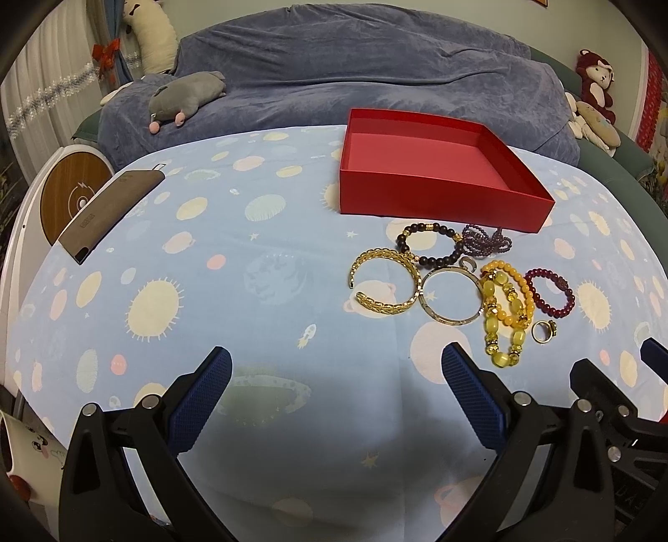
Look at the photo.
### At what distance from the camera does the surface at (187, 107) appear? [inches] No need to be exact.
about 30 in

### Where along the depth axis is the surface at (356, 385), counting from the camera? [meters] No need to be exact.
about 0.15 m

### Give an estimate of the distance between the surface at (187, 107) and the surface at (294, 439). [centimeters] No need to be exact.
about 113 cm

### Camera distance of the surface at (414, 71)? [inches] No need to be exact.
about 36 in

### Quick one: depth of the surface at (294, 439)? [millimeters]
about 130 mm

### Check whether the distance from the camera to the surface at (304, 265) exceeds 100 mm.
yes

